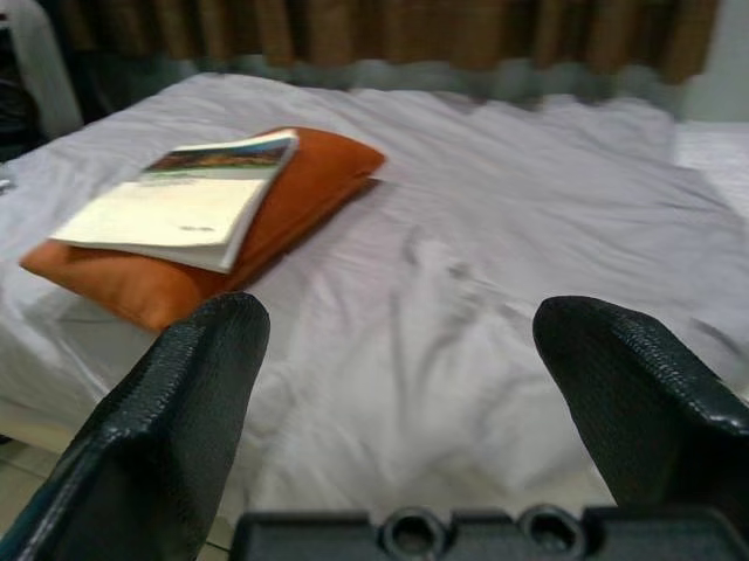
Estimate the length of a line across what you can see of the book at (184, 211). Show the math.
True span: about 22.4 cm
Edges: (53, 232), (263, 199)
Apparent span = sqrt((263 - 53)^2 + (232 - 199)^2) = 213 px
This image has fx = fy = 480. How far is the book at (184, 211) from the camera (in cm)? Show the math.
Depth = focal length * true span / apparent span = 480 * 22.4 / 213 = 50.5 cm
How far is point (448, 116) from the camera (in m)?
1.055
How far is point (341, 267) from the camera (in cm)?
60.7
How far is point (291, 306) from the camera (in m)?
0.546
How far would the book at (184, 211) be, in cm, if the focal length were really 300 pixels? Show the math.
Depth = focal length * true span / apparent span = 300 * 22.4 / 213 = 31.5 cm
